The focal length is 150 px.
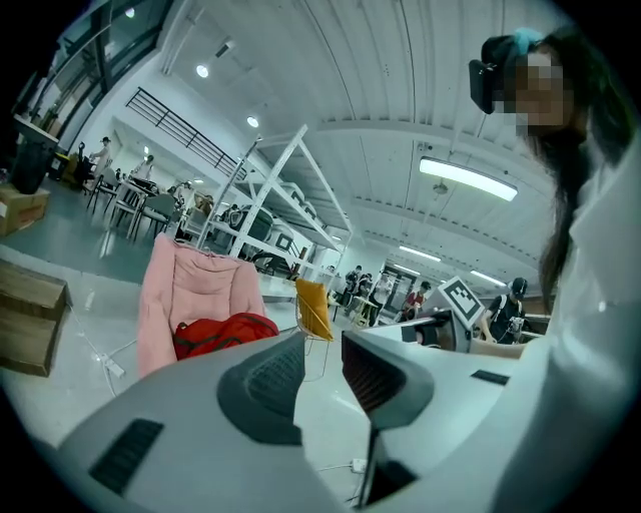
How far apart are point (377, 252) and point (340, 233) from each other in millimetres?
1300

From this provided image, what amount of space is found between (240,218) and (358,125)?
1.723 meters

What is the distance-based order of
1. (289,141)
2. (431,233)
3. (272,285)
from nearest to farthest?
(289,141)
(272,285)
(431,233)

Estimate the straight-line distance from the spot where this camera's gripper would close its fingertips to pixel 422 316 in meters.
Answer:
0.137

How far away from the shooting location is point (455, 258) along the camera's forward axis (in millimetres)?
3600

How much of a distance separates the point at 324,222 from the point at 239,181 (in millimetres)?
1797

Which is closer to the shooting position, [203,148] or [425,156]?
[425,156]

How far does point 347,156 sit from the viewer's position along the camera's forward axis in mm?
2186

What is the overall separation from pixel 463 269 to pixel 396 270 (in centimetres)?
210.0

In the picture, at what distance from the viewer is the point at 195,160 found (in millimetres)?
3804

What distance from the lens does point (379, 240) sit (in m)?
4.464

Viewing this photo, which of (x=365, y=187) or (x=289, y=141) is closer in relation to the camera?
(x=289, y=141)

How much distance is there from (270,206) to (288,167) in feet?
1.535

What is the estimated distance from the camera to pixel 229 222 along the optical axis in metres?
1.117

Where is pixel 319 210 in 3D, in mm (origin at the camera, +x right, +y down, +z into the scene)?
(-32, -703, 2258)

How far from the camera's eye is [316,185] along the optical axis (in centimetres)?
157.5

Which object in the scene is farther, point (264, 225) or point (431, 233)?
point (431, 233)

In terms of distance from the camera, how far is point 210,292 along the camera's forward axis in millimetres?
723

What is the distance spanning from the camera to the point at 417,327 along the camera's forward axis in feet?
0.483

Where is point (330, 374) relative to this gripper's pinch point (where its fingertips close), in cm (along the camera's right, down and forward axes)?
(7.9, 123.2, 129.5)

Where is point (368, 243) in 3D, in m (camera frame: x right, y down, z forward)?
(1.455, -0.402, 4.648)

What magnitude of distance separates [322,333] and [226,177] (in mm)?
6559

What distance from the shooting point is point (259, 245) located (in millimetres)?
1033

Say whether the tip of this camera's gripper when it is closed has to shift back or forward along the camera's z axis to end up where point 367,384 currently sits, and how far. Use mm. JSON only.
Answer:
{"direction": "back", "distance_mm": 33}

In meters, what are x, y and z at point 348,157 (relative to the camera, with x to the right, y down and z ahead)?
(0.425, -1.621, 2.197)

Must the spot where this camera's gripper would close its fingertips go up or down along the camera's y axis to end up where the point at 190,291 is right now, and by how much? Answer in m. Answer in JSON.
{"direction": "down", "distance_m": 0.126}

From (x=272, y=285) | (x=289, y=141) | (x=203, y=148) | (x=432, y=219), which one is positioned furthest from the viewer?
(x=203, y=148)
